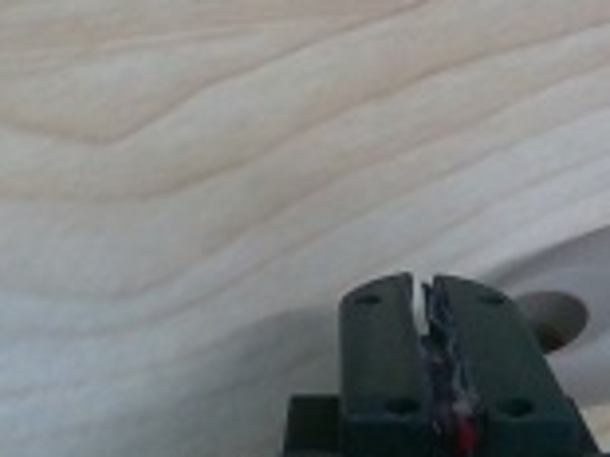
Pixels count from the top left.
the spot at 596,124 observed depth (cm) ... 14.1
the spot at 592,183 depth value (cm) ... 13.5
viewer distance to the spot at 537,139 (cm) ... 13.8
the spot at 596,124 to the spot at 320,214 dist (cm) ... 5.0
